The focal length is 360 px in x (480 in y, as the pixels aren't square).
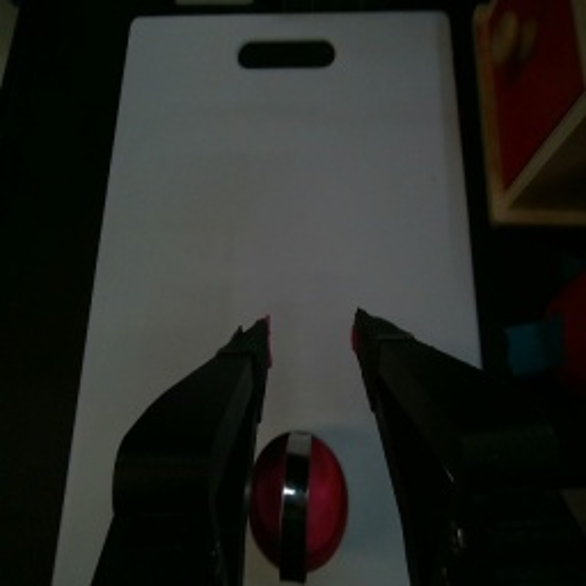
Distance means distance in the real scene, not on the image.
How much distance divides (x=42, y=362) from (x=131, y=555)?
21.9cm

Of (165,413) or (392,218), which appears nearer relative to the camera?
(165,413)

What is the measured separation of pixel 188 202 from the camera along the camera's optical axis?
256mm

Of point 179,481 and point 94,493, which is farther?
point 94,493

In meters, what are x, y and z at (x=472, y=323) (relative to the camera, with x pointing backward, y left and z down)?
(-0.228, -0.116, 0.015)

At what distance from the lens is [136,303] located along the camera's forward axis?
0.242 metres

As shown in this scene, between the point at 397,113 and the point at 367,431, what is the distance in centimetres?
17.2

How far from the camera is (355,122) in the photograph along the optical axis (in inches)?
10.34

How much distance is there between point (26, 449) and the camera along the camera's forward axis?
0.225 meters

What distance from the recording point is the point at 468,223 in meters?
0.243

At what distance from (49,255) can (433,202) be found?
0.273m

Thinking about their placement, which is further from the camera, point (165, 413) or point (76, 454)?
point (76, 454)

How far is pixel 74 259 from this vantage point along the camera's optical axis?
252 millimetres

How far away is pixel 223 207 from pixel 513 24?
0.702 ft

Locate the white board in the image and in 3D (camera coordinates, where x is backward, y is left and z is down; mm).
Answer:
(252, 207), at (-252, 27, -46)

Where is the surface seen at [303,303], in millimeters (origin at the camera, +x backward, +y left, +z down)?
(-236, -8, 5)

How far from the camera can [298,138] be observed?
262 mm

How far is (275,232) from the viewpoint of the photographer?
0.247 m

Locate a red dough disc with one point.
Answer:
(326,502)
